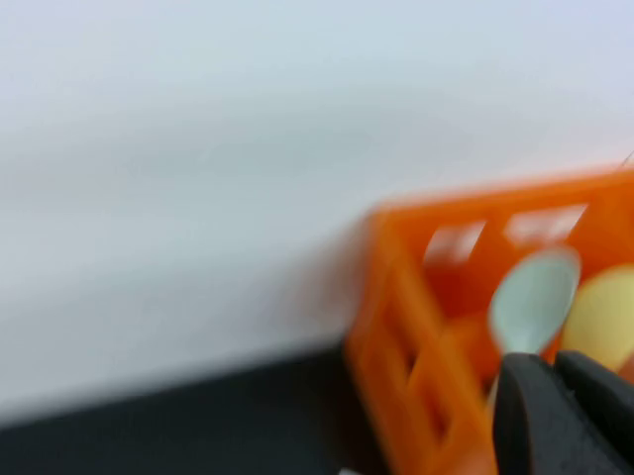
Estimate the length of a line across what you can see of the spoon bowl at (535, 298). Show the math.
Actual size ≈ 3.3 cm
Edges: (497, 287), (567, 314)
Size in the image = √((567 - 497)² + (314 - 287)²) = 75 px
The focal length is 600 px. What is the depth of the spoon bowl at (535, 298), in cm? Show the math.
Distance from the camera = focal length × actual size / size in the image = 600 × 3.3 / 75 = 26.4 cm
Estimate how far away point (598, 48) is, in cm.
26.3
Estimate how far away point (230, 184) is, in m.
0.266
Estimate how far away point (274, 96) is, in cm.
23.3
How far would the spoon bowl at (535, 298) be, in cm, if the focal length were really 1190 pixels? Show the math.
Distance from the camera = focal length × actual size / size in the image = 1190 × 3.3 / 75 = 52.4 cm
